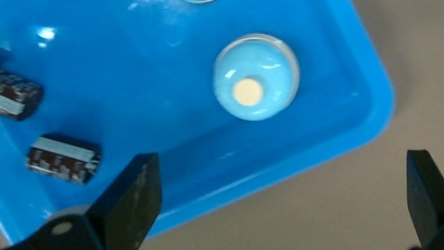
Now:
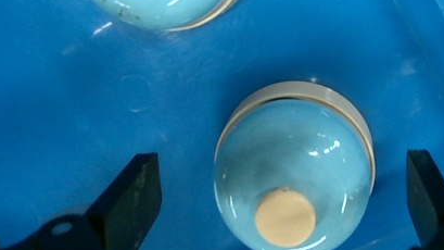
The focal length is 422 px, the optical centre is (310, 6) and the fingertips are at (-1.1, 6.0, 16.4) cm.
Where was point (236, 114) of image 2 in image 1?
[227, 47]
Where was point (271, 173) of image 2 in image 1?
[242, 72]
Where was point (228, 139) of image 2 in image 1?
[222, 57]
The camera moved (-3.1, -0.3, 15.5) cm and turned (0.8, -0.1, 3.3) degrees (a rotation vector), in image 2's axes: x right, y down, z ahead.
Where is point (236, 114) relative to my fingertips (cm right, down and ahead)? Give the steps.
In image 1: (227, 47)
Lens distortion: small
Without the rotation = (227, 47) rotated by (-0.8, 0.1, -3.3) degrees = (230, 58)
Shift in y = 58 − 114 = -56 px
Pixels from centre = 58 − 6 = 52 px
Depth = (focal length × move down − pixels from centre × move ahead) ÷ shift = (422 × (-0.3) − 52 × 15.5) ÷ (-56) = (-126.6 − 806) ÷ (-56) = -932.6 ÷ (-56) = 16.7 cm
Right of the camera = (x − centre x) × depth ÷ focal length = (236 − 310) × 16.7 ÷ 422 = -2.9 cm
Down from the camera = (y − centre y) × depth ÷ focal length = (114 − 6) × 16.7 ÷ 422 = 4.3 cm
Offset = (right, down, depth) − fingertips = (-2.9, 4.3, 16.7) − (-1.1, 6.0, 16.4) = (-1.8, -1.7, 0.3) cm
If I closed now, would that point be between the fingertips? maybe
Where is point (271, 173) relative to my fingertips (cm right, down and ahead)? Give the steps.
In image 1: (242, 72)
Lens distortion: small
Without the rotation = (242, 72) rotated by (-0.8, 0.1, -3.3) degrees = (247, 82)
Shift in y = 82 − 173 = -91 px
Pixels from centre = 82 − 6 = 76 px
Depth = (focal length × move down − pixels from centre × move ahead) ÷ shift = (422 × (-0.3) − 76 × 15.5) ÷ (-91) = (-126.6 − 1178) ÷ (-91) = -1304.6 ÷ (-91) = 14.3 cm
Right of the camera = (x − centre x) × depth ÷ focal length = (271 − 310) × 14.3 ÷ 422 = -1.3 cm
Down from the camera = (y − centre y) × depth ÷ focal length = (173 − 6) × 14.3 ÷ 422 = 5.7 cm
Offset = (right, down, depth) − fingertips = (-1.3, 5.7, 14.3) − (-1.1, 6.0, 16.4) = (-0.2, -0.3, -2.1) cm
If I closed now, would that point be between the fingertips? yes
